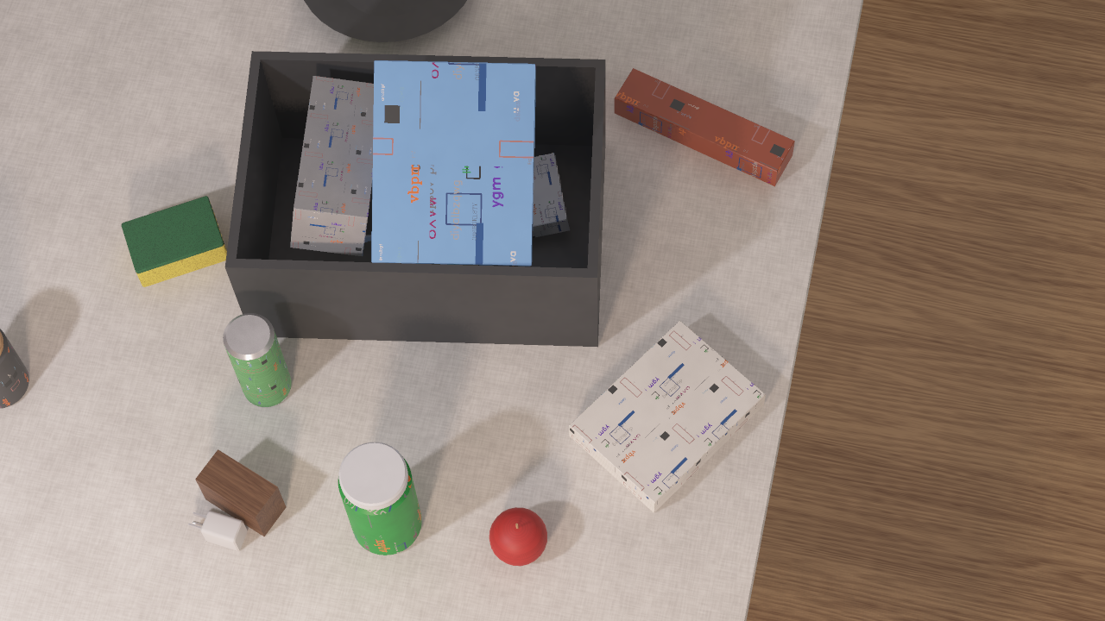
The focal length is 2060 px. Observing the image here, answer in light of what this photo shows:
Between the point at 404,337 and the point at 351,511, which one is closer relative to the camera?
the point at 351,511

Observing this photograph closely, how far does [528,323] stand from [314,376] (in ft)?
0.796

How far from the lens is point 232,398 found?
2221 millimetres

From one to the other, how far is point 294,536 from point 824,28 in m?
0.853

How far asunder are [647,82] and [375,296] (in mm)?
427

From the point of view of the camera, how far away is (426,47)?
7.894 ft

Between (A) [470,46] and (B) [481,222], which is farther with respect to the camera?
(A) [470,46]

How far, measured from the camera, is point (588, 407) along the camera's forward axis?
2172 mm

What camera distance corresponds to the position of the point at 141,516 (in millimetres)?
2165

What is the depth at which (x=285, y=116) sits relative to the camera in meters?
2.310

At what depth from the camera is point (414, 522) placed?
6.906 ft

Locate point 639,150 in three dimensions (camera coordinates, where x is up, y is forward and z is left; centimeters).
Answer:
(18.2, 234.0, -9.9)

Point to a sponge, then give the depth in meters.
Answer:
(174, 241), 2.258 meters

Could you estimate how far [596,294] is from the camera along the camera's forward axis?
211.8 centimetres

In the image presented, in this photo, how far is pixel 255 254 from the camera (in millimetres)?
2206

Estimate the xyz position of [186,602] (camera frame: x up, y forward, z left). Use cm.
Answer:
(-30.2, 212.4, 37.7)

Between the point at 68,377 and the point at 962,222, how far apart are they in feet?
4.436

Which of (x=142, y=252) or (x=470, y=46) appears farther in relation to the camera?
(x=470, y=46)

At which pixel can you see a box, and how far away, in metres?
(666, 416), 2.165 metres
